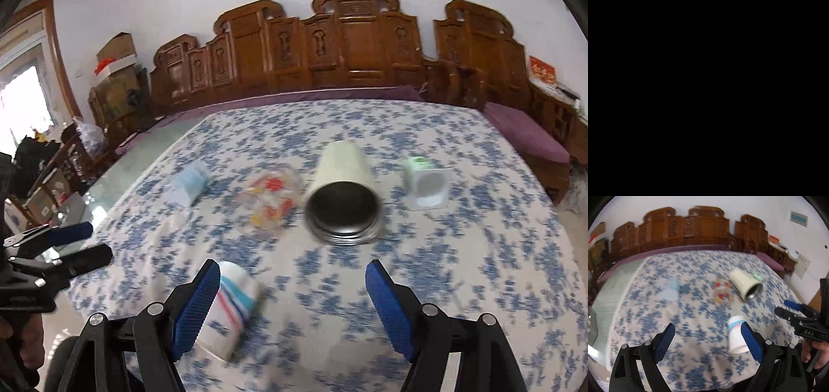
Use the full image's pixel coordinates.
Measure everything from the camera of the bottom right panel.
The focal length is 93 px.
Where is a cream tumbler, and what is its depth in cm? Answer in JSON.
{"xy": [746, 286], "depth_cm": 28.8}
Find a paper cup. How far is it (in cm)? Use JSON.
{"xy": [736, 337], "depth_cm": 19.1}
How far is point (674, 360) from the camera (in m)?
0.182
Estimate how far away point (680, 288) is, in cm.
35.8
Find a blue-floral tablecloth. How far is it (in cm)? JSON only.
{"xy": [693, 310], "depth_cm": 29.1}
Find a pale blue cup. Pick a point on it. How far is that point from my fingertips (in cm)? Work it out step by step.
Where the fingertips would meet: pixel (708, 322), depth ≈ 13.1 cm
Pale blue cup: pixel (671, 290), depth ≈ 28.3 cm
Forward = object depth - fingertip depth = 28.3 - 13.1 = 15.2 cm
Right of the fingertips ≈ -11.9 cm
Down from the fingertips ≈ -6.1 cm
Straight-line distance = sqrt(forward^2 + right^2 + down^2) = sqrt(15.2^2 + (-11.9)^2 + (-6.1)^2) = 20.2 cm
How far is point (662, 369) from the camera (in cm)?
15.9
